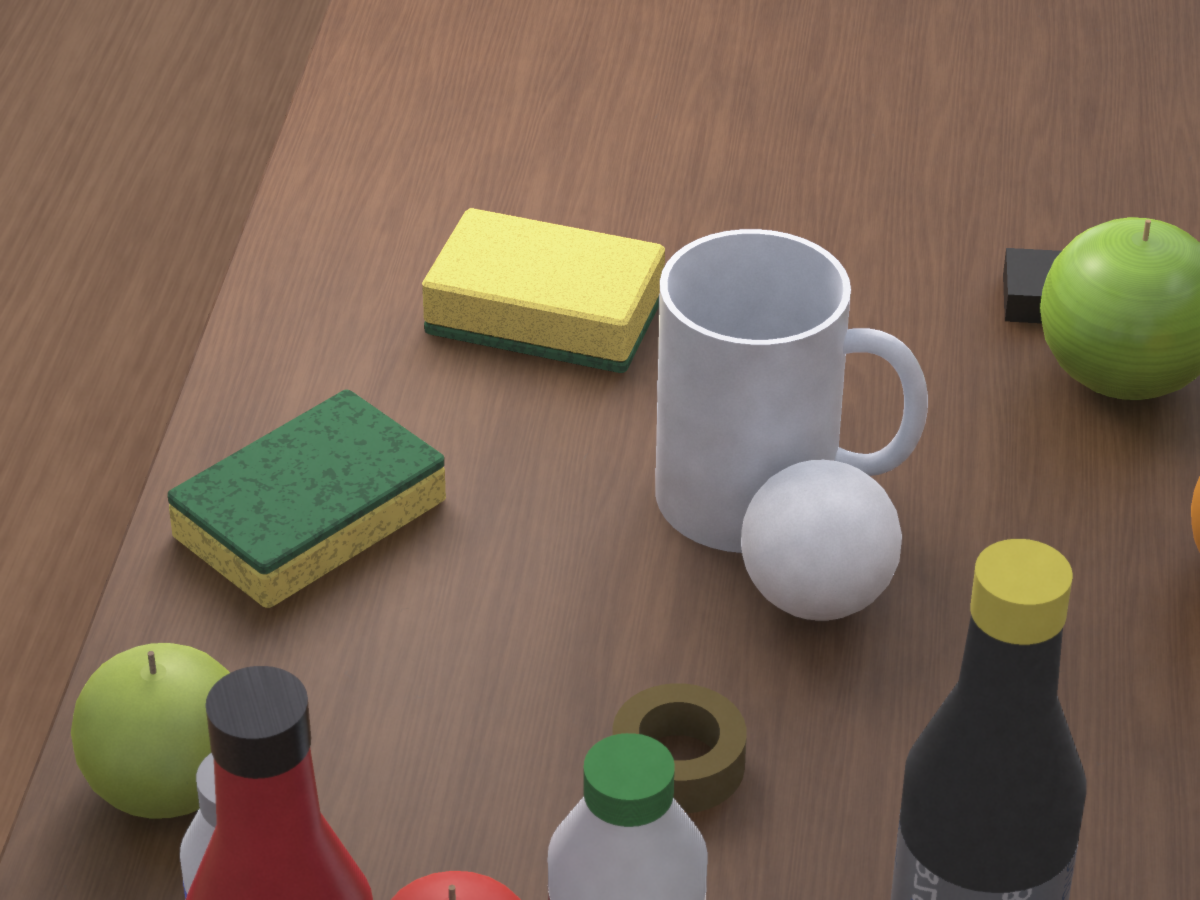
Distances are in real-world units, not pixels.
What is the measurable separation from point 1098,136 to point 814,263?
32.2cm

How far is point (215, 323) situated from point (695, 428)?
276mm

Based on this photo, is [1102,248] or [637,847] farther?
[1102,248]

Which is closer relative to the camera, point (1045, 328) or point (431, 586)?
point (431, 586)

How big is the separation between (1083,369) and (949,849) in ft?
1.325

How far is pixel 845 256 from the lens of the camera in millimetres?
1400

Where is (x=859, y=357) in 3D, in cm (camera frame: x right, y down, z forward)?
(12.1, -4.3, 133.9)

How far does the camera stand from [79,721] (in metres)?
1.092

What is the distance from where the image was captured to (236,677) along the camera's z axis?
2.793 feet

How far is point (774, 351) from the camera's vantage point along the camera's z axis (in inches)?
45.86

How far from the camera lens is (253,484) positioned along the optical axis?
48.39 inches

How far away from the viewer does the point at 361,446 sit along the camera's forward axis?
4.096 ft

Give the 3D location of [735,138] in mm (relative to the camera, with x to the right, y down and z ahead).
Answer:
(70, -160, 1477)

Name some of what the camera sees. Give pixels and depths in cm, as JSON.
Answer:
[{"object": "mug", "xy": [758, 386], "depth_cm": 117.6}, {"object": "ball", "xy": [821, 540], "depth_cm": 116.0}]

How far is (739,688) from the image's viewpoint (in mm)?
1173

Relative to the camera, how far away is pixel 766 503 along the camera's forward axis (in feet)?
3.856

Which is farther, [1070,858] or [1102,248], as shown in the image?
[1102,248]

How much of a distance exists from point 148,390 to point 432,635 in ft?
3.987
